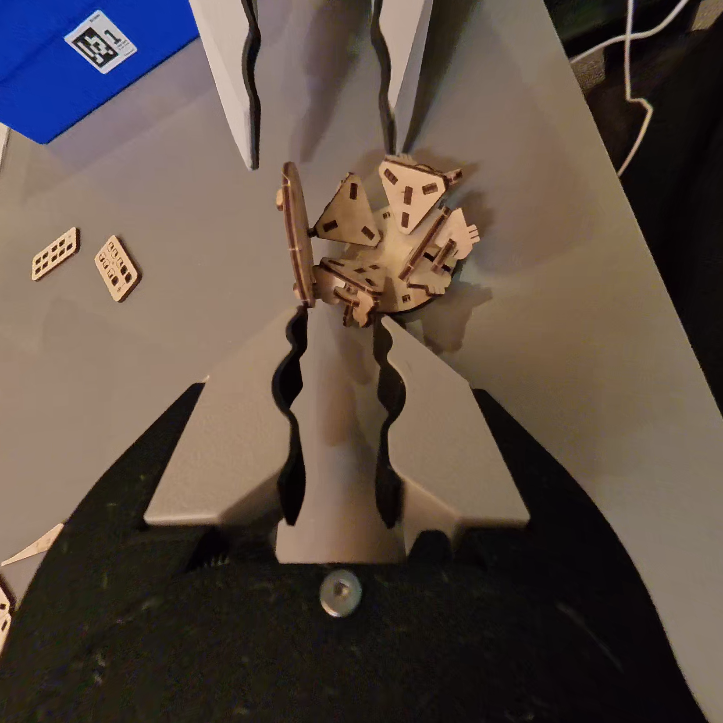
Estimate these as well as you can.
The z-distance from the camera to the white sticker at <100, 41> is 25 centimetres.
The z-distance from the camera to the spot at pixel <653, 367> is 12 centimetres.
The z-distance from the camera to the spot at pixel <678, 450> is 11 centimetres.
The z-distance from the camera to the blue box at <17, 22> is 23 centimetres.
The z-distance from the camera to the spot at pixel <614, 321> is 12 centimetres.
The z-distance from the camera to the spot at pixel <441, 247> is 13 centimetres.
